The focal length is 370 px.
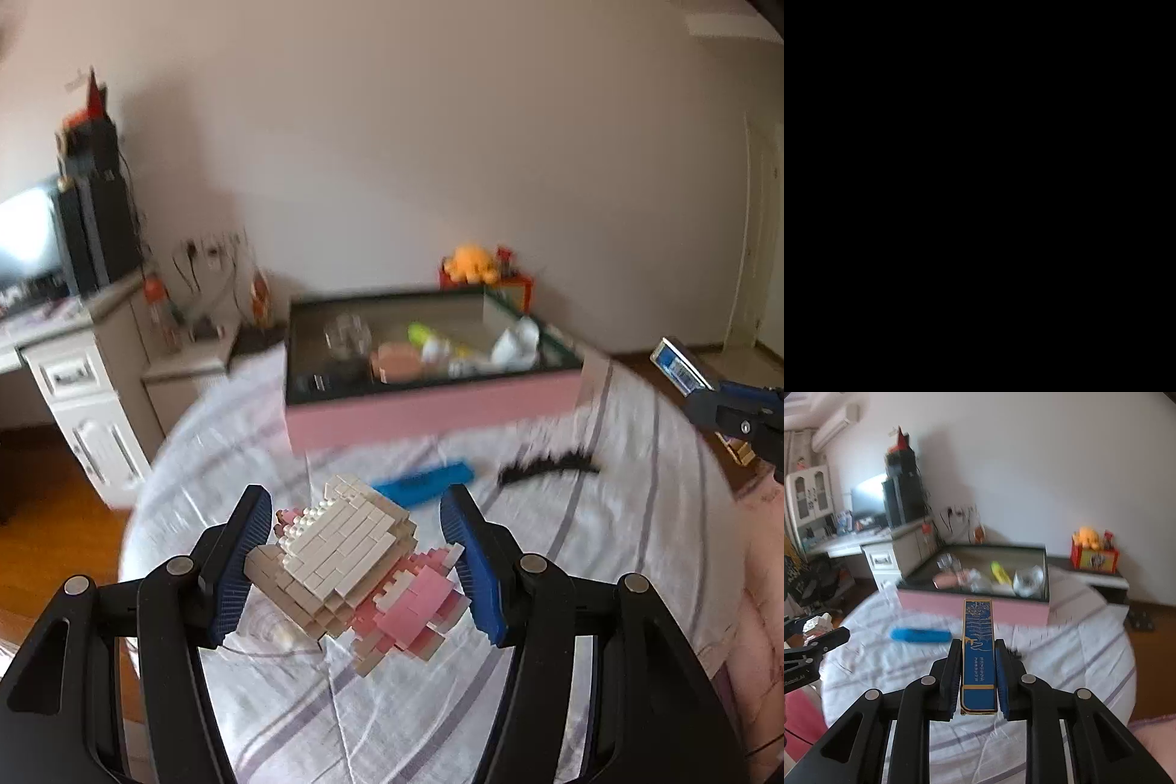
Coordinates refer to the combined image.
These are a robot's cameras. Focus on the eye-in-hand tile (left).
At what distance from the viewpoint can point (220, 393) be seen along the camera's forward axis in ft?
1.22

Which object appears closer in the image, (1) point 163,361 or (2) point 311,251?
(1) point 163,361

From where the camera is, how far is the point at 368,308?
1.587ft

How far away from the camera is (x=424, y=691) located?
0.459 feet

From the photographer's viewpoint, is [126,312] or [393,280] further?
[393,280]

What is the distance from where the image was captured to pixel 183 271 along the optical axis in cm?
115.5

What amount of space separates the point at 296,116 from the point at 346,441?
4.063ft

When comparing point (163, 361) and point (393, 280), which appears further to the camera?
point (393, 280)

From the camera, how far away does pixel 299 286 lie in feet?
4.31

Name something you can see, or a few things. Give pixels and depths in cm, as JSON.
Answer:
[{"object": "striped bedspread", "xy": [422, 712], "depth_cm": 12.9}]

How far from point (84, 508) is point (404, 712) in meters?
1.44

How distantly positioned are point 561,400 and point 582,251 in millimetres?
1544

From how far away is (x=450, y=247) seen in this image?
1.37 m

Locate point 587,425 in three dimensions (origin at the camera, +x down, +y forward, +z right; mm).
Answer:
(32, 324, 190)

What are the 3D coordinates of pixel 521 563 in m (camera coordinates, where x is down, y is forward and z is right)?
(0.039, 0.075, 0.031)

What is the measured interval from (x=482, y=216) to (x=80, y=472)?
195.2 centimetres

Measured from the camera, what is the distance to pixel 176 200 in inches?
40.47

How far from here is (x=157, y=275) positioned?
44.40 inches
